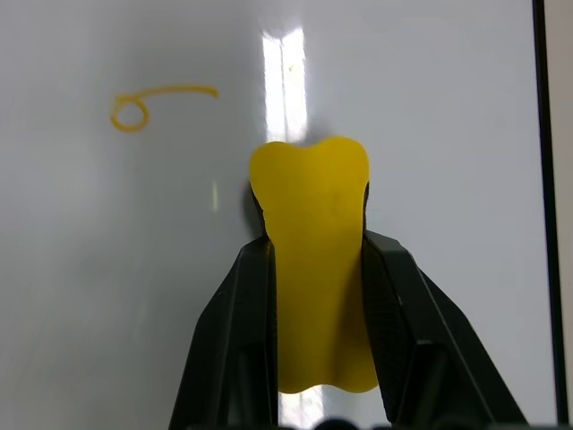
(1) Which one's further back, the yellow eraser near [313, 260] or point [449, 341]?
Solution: The yellow eraser near [313, 260].
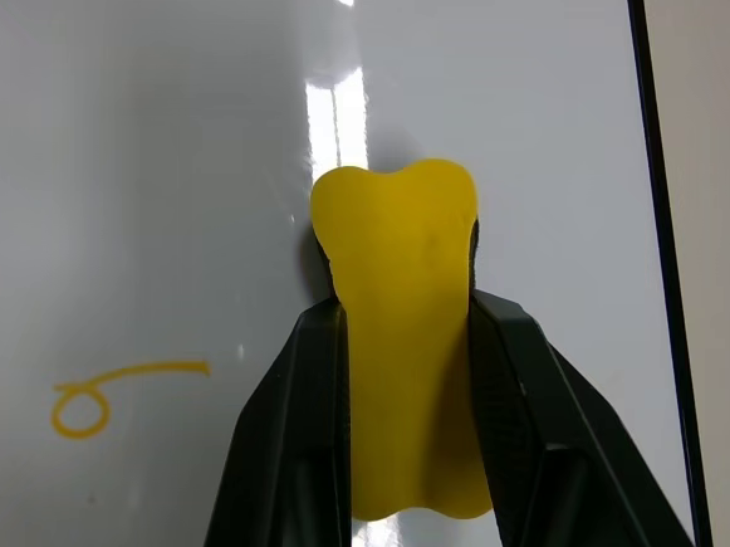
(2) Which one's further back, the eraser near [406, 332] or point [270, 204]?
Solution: Point [270, 204].
